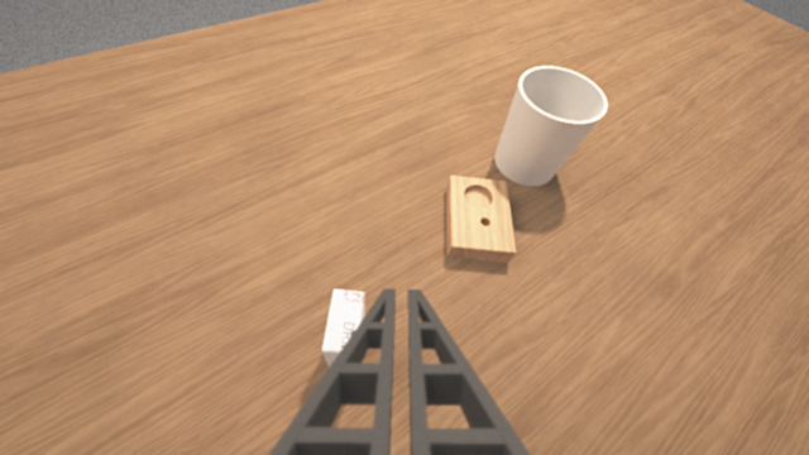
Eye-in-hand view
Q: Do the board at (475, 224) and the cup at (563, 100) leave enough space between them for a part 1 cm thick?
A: yes
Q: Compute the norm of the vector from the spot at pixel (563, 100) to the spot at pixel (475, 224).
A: 14 cm
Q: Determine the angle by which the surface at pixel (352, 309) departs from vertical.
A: 90 degrees
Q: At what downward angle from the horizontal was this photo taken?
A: 57 degrees
